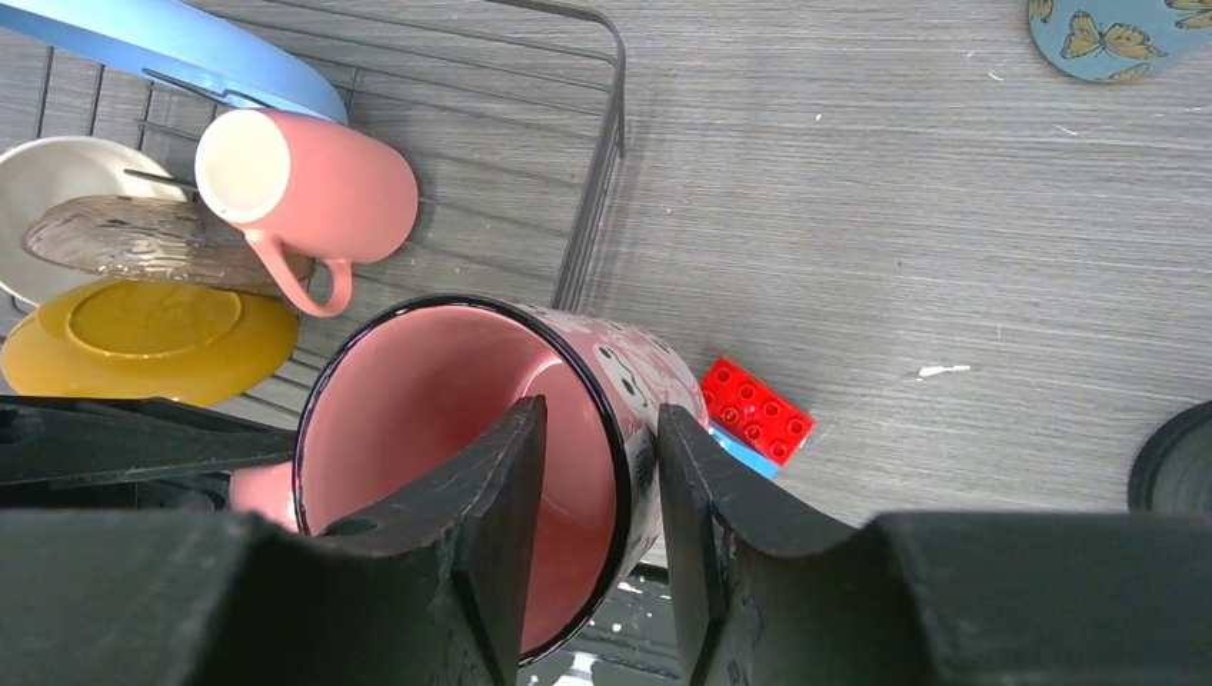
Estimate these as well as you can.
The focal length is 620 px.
Q: If the light blue plate @ (157, 39) were slid straight up to the top edge of the photo, would it still be in the right half?
A: no
Q: The gripper is over the red block @ (759, 418) and must go to the plain salmon mug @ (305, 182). Which way across the image should it move, left or right?
A: left
Q: Making a two-panel strip of the plain salmon mug and the red block @ (759, 418) arranged as they are in the photo, which panel goes on the left, the red block @ (759, 418) or the plain salmon mug?
A: the plain salmon mug
